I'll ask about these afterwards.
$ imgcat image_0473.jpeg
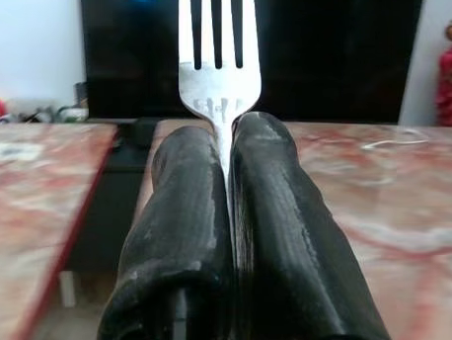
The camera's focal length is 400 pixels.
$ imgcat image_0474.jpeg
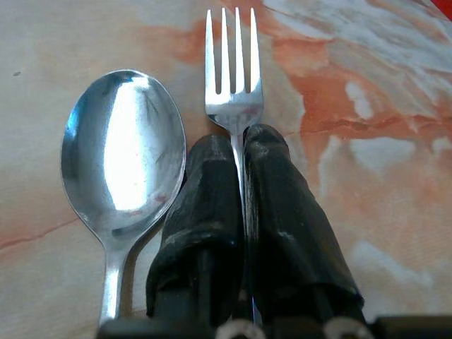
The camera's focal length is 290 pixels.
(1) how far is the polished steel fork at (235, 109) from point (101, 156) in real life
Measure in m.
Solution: I'd say 0.061 m.
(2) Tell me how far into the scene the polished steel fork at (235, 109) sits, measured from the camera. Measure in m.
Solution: Looks like 0.128 m.
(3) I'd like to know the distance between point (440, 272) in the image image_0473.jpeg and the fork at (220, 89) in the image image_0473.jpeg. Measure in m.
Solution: About 0.368 m.
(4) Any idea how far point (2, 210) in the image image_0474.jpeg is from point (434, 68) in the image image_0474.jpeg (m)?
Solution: It comes to 0.239 m.
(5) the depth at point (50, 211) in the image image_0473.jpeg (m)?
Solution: Looks like 0.483 m.
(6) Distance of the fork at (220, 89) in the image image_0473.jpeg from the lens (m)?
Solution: The camera is 0.112 m from the fork at (220, 89) in the image image_0473.jpeg.
